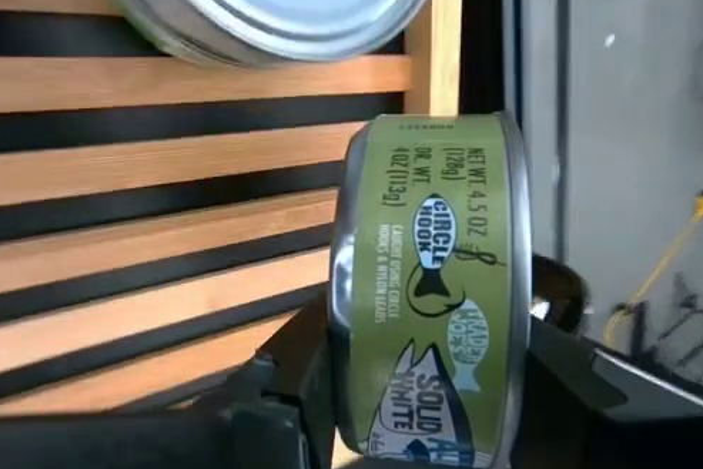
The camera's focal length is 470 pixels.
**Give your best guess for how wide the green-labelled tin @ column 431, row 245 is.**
3.5 cm

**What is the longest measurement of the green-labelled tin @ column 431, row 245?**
6.9 cm

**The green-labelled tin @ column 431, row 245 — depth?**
8.3 cm

